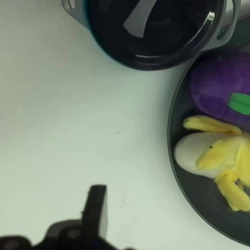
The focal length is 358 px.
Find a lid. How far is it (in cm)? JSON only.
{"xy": [162, 19], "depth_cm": 29.0}
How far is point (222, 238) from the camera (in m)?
0.41
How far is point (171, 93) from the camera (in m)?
0.39
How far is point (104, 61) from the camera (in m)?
0.38
